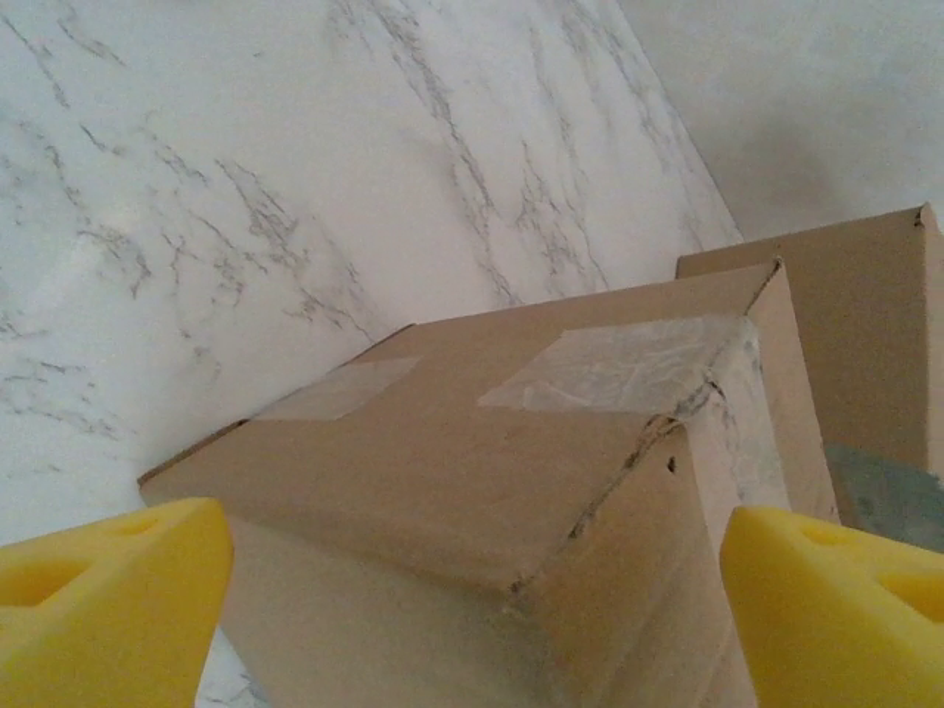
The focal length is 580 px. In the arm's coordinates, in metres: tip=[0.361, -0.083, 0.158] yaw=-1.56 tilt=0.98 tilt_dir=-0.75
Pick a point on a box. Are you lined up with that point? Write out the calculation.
Box: pixel (866, 276)
Going straight down, the gripper lands at: (475, 531)
Offset right in the picture ≈ 0.347 m
Offset up in the picture ≈ 0.112 m
Picture right, in the arm's axes = (cos(yaw), sin(yaw)) = (cos(-1.56), sin(-1.56)) = (0.011, -1.000)
Picture up, in the arm's axes = (-sin(yaw), cos(yaw)) = (1.000, 0.011)
Move = offset right * picture right + offset up * picture up = 0.347 * (0.011, -1.000) + 0.112 * (1.000, 0.011) = (0.116, -0.346) m
Target = tip + move = (0.361, -0.083) + (0.116, -0.346) = (0.477, -0.429) m
Length of the move = sqrt(0.116^2 + (-0.346)^2) = 0.365 m
Lined up (within 0.02 m)? 0.365 >= 0.02, so no
